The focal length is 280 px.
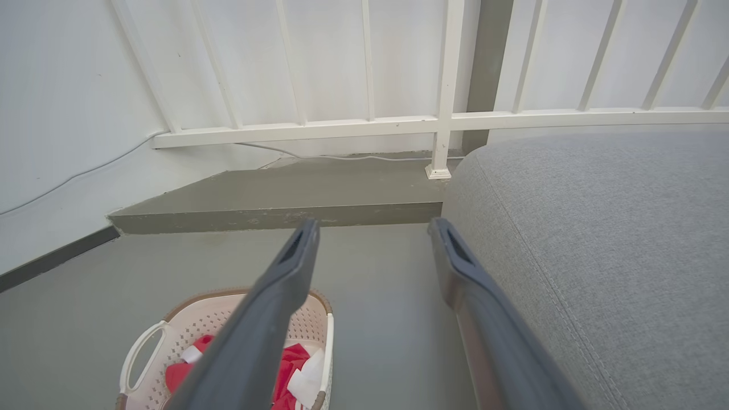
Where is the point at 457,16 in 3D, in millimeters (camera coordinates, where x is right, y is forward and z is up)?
(216, 642, 437)

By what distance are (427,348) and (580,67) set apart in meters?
0.840

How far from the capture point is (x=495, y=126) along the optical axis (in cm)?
78.6

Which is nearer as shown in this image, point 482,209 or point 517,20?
point 482,209

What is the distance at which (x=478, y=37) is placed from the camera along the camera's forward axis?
0.875m

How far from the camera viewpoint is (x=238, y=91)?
925 mm

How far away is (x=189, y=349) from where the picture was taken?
45.6 cm

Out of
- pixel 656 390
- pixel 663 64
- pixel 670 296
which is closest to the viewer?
pixel 656 390

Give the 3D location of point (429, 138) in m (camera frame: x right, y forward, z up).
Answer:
(0.243, 1.043, 0.244)

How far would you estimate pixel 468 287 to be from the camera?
0.076 m

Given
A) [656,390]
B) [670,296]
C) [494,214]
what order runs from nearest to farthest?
[656,390] → [670,296] → [494,214]

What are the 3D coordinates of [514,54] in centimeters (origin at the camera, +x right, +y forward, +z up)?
(46.9, 86.2, 46.5)

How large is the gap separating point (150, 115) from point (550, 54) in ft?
3.739

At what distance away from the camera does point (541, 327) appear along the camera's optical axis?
0.242 m

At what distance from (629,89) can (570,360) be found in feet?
3.024

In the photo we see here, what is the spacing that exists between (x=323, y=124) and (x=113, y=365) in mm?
723

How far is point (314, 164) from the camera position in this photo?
101.8 centimetres

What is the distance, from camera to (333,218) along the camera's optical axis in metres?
0.815

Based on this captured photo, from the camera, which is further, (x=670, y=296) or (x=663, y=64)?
(x=663, y=64)

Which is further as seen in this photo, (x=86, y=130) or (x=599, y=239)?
(x=86, y=130)

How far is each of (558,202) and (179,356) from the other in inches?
23.79

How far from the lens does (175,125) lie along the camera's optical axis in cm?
81.8

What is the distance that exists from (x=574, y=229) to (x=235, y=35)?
3.294 feet
